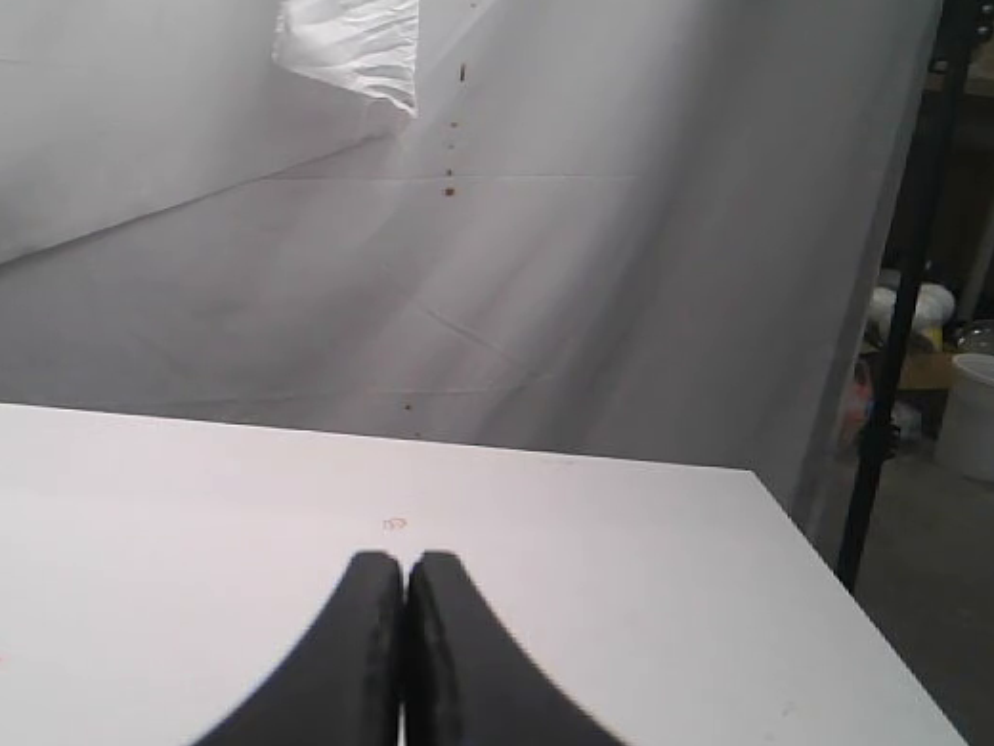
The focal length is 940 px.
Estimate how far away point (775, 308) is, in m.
1.100
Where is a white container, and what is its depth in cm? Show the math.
Location: (973, 425)
Edge pixels: (971, 354), (971, 477)
Size in the image = 477 - 354 = 123 px
Physical size ~ 32.7 cm
Depth = focal length * physical size / size in the image = 940 * 32.7 / 123 = 249.9 cm
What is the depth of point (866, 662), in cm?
50.4
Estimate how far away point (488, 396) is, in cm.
108.9
